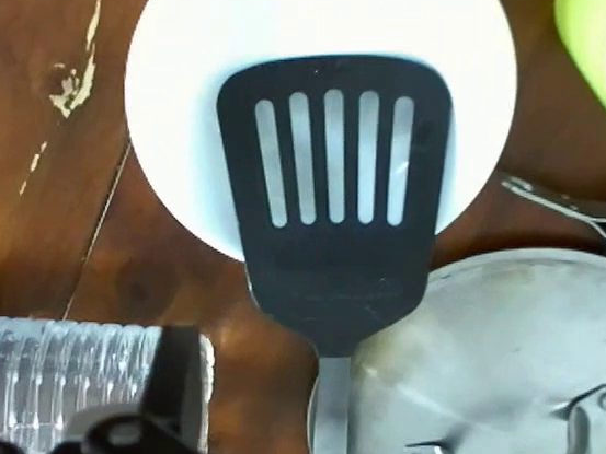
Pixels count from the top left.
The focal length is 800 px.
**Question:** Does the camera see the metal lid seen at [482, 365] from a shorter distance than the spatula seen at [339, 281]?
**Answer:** No.

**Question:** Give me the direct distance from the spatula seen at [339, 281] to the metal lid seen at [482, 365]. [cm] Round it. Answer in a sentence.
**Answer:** Taking depth into account, the spatula seen at [339, 281] and the metal lid seen at [482, 365] are 11cm apart.

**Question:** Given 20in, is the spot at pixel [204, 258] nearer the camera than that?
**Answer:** Yes.

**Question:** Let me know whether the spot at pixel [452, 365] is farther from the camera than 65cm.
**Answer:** No.

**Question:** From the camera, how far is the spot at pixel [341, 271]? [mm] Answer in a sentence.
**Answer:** The spot at pixel [341, 271] appears at a camera distance of 297mm.

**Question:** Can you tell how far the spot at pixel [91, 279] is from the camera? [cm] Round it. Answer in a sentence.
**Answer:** The spot at pixel [91, 279] appears at a camera distance of 35cm.

